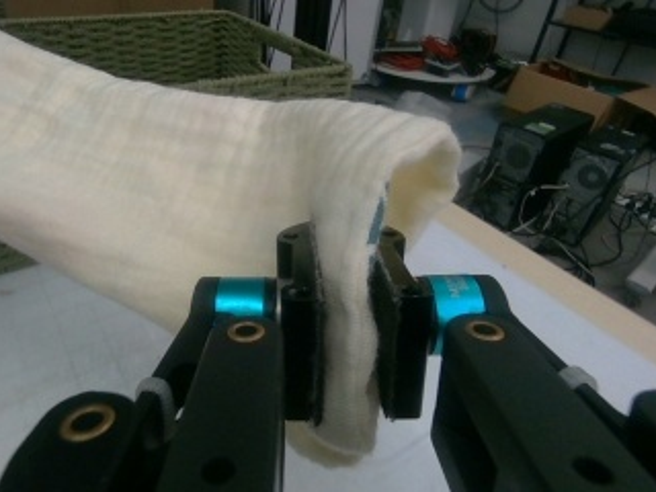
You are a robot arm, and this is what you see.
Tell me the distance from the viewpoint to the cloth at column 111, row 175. 14.2 centimeters
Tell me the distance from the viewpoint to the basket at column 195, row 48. 56.5 centimeters
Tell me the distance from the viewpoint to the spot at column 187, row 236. 13.3 centimeters
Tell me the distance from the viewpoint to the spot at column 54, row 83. 16.0 centimeters
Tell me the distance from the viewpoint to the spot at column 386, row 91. 275.0 centimeters
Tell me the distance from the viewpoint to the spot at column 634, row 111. 220.3 centimeters
